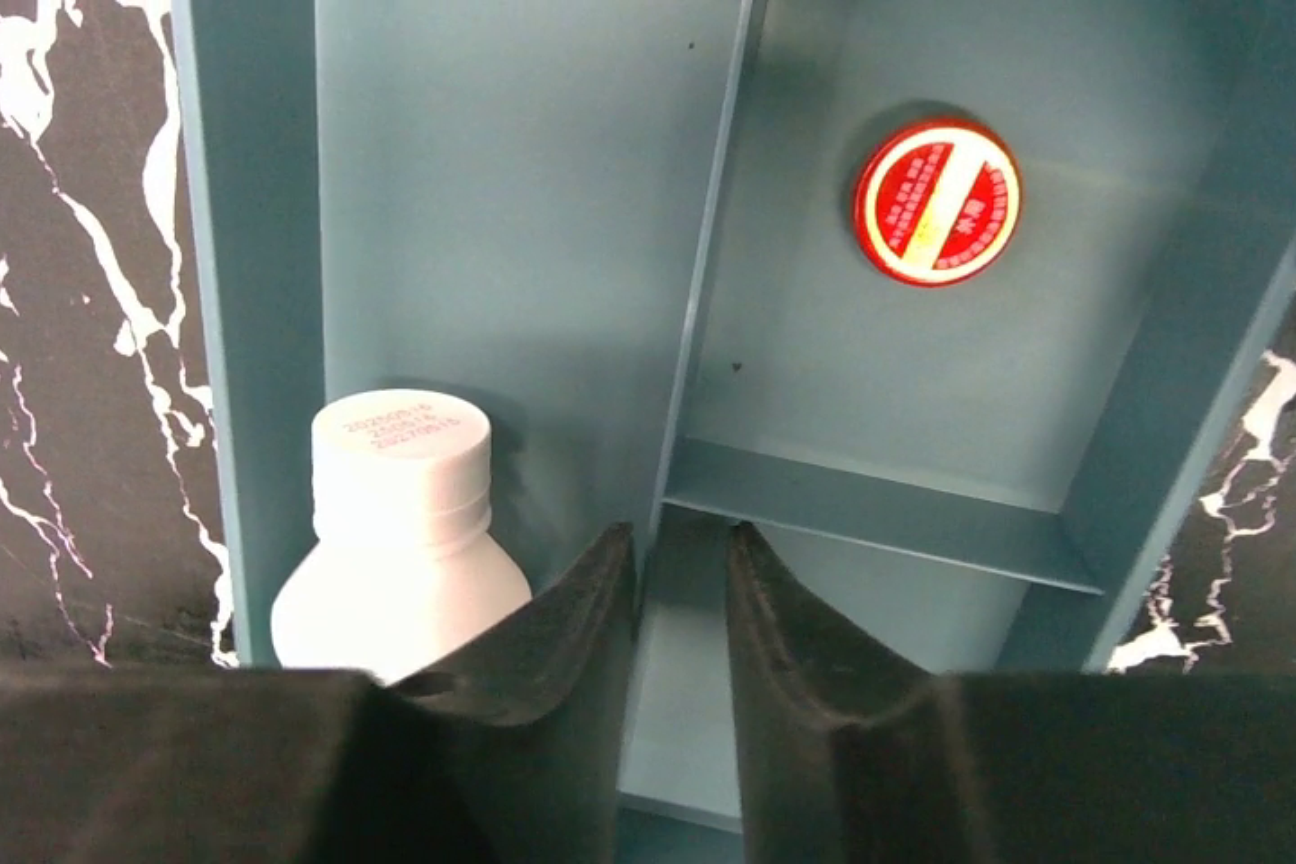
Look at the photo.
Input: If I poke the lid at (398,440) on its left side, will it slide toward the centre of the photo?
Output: Yes.
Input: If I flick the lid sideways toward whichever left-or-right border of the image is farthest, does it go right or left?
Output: Right.
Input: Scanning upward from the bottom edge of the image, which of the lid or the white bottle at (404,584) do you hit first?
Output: The white bottle.
